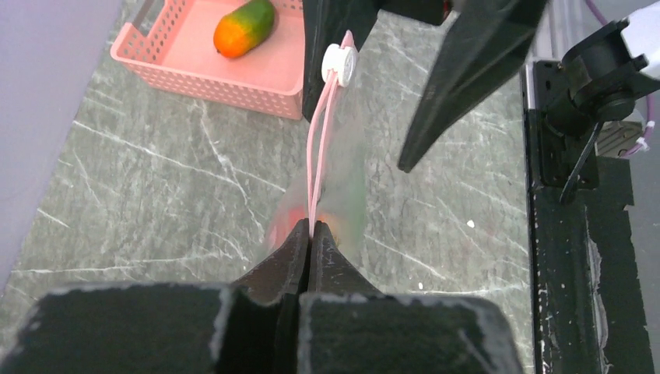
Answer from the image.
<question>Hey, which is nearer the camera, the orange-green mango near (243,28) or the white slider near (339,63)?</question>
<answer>the white slider</answer>
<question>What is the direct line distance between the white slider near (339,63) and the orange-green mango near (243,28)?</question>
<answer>around 43.2 cm</answer>
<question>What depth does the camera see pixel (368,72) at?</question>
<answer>around 53.2 cm</answer>
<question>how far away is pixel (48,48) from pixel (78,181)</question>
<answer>around 20.4 cm</answer>
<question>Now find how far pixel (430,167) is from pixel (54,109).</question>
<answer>around 58.0 cm</answer>
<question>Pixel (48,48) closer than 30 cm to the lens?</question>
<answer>no</answer>
